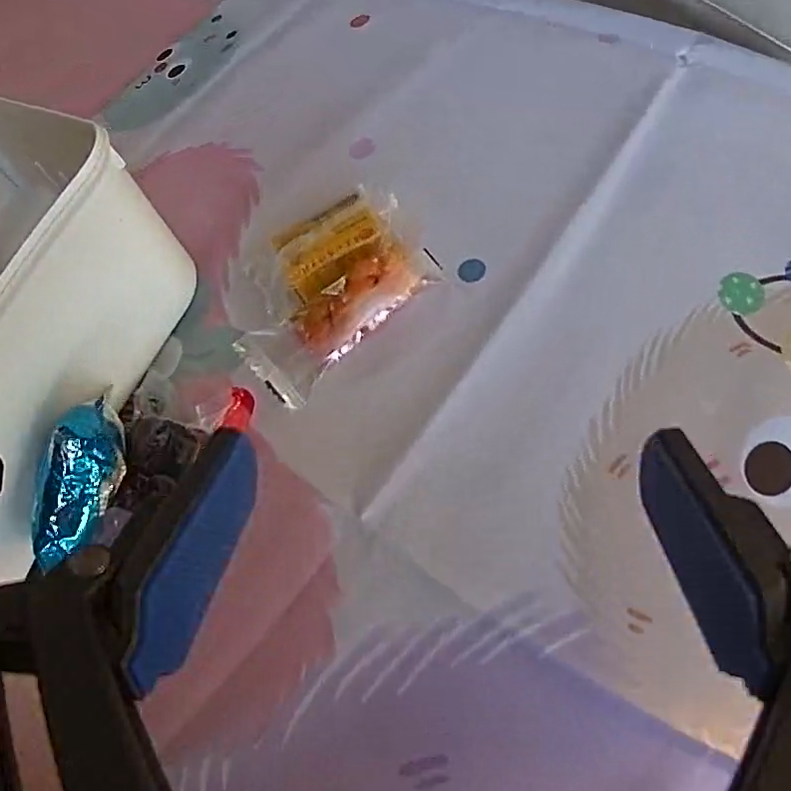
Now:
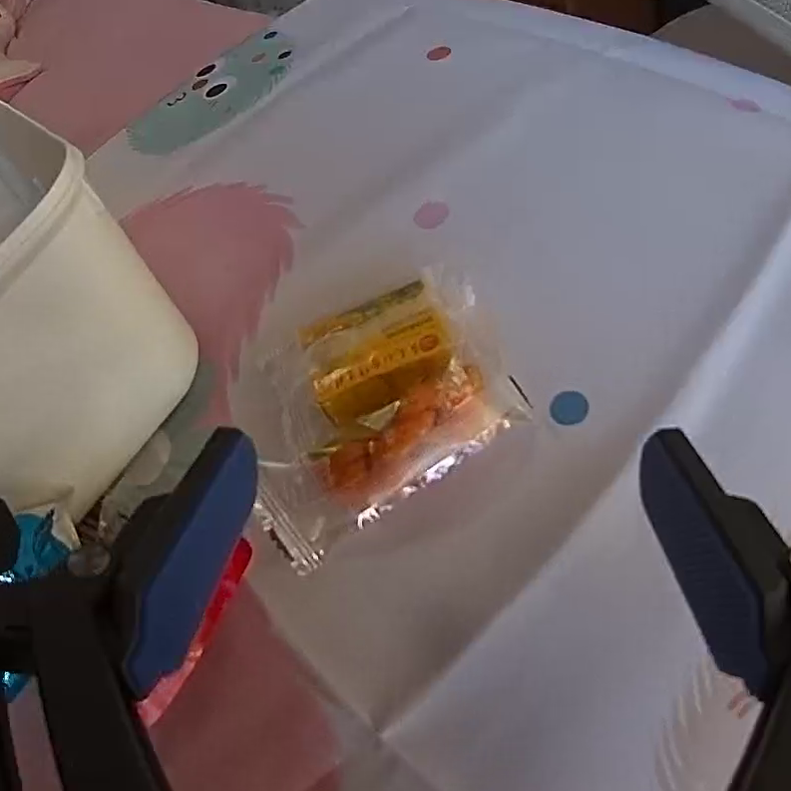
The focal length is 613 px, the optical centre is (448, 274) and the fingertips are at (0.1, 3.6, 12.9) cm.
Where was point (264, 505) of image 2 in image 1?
[259, 363]
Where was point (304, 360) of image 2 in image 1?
[277, 259]
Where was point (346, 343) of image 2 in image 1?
[307, 242]
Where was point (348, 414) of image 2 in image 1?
[313, 291]
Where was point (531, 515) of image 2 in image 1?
[449, 344]
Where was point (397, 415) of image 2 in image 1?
[348, 282]
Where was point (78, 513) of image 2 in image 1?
[118, 403]
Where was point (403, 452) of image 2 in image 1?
[355, 307]
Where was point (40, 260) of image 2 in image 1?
[76, 219]
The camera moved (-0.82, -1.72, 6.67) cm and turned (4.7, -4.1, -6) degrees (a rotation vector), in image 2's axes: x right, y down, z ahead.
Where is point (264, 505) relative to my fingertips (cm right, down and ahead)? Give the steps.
Match in image 1: (259, 363)
Lens distortion: too large to triangulate
Depth: about 15.9 cm
Right of the camera: about -5.2 cm
Down from the camera: about 6.5 cm
Offset = (right, down, depth) - fingertips = (-5.2, 6.5, 15.9) - (0.1, 3.6, 12.9) = (-5.3, 2.9, 3.0) cm
Is that point where the fingertips would close? no
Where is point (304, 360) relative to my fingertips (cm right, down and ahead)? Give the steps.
Match in image 1: (277, 259)
Lens distortion: small
Corrected for the turn = (277, 259) rotated by (-4.7, 4.1, 6) degrees = (323, 294)
Shift in y = 294 - 360 = -66 px
Pixels from centre = 294 - 274 = 20 px
Depth = (focal length * move down - pixels from centre * move ahead) / shift = (613 * (-1.72) - 20 * 6.67) / (-66) = (-1054.36 - 133.4) / (-66) = -1187.76 / (-66) = 18.0 cm
Right of the camera = (x - centre x) * depth / focal length = (304 - 448) * 18.0 / 613 = -4.2 cm
Down from the camera = (y - centre y) * depth / focal length = (360 - 274) * 18.0 / 613 = 2.5 cm
Offset = (right, down, depth) - fingertips = (-4.2, 2.5, 18.0) - (0.1, 3.6, 12.9) = (-4.3, -1.1, 5.1) cm
Is that point where the fingertips would close? no
